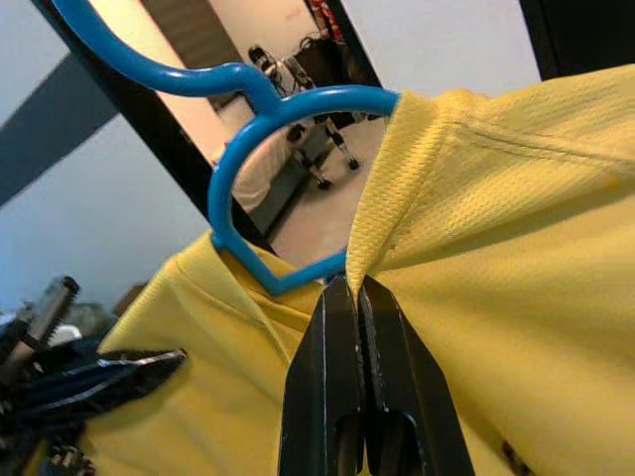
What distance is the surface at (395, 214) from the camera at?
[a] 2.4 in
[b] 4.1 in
b
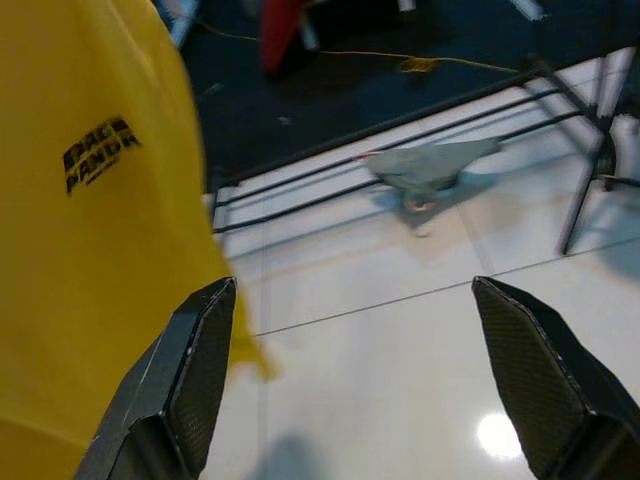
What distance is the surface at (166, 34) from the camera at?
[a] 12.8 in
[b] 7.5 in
a
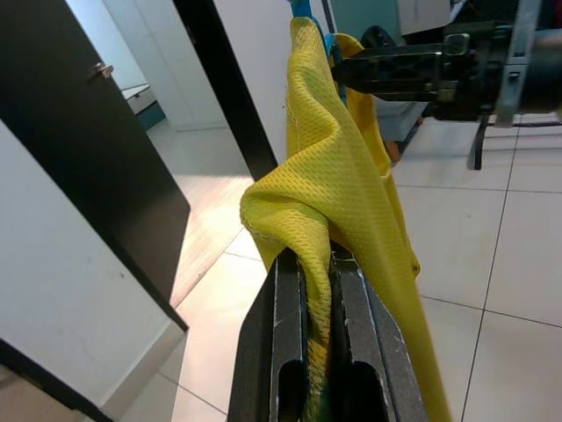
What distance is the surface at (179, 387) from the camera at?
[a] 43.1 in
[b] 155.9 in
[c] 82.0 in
a
